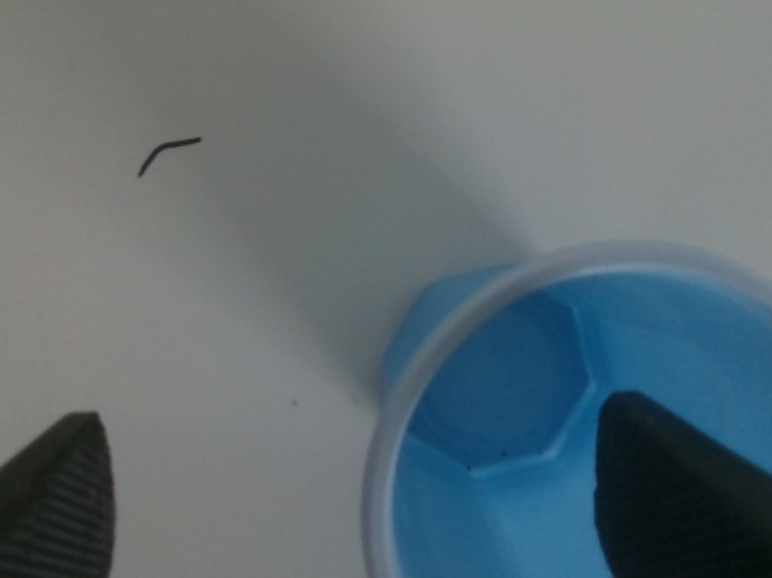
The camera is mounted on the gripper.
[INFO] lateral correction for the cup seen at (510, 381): right
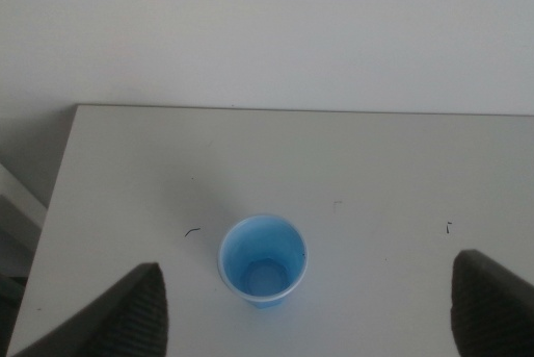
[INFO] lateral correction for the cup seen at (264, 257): left
